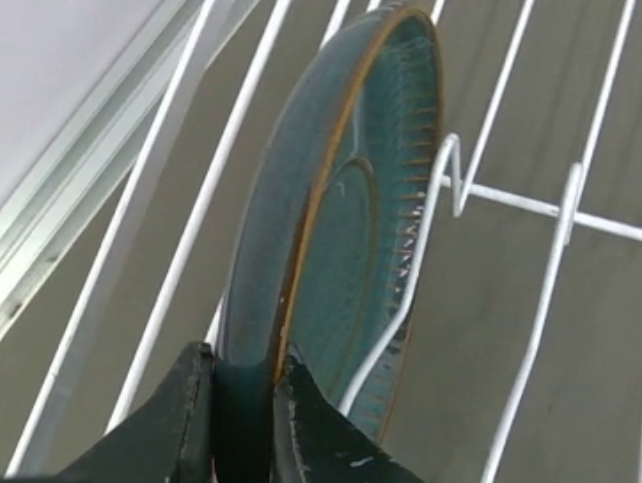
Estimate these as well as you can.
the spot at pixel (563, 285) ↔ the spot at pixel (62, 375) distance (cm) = 18
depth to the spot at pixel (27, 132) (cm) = 30
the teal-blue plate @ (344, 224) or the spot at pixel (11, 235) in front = teal-blue plate @ (344, 224)
